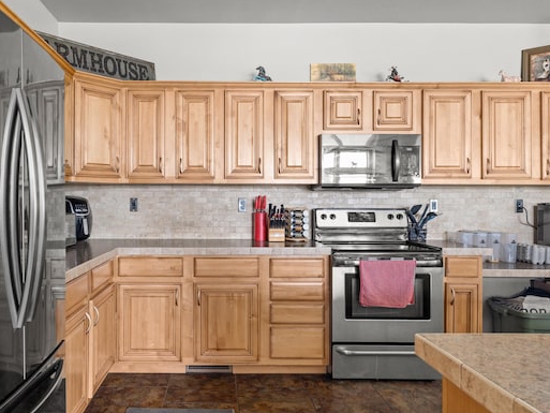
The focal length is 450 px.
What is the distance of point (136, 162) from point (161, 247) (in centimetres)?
72

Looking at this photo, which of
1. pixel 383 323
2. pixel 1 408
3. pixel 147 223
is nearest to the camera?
pixel 1 408

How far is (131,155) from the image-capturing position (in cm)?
341

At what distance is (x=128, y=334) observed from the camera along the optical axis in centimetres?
314

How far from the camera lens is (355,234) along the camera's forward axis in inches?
149

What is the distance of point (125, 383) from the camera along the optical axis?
3023 mm

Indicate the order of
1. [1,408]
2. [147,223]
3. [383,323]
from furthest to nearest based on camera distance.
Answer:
1. [147,223]
2. [383,323]
3. [1,408]

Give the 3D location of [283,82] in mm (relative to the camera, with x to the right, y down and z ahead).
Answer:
(69, -1028, 3696)

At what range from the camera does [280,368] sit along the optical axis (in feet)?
10.7

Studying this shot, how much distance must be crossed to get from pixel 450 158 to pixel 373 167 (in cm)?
63

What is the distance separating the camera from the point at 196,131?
3.45 metres

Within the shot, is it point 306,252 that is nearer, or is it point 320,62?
point 306,252

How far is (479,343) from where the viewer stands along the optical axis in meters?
1.06

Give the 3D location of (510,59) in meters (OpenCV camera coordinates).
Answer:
(2.02, -1.26, 3.94)

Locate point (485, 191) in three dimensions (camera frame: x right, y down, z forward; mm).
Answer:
(1800, -129, 3926)

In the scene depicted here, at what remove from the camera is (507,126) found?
3.60 metres

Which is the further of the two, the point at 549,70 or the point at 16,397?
the point at 549,70

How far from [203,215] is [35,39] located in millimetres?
2308

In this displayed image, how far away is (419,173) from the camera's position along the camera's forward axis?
11.5 feet

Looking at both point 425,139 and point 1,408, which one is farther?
point 425,139

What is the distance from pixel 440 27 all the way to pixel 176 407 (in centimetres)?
363

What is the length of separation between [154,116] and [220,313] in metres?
1.58

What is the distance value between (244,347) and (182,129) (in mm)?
1702
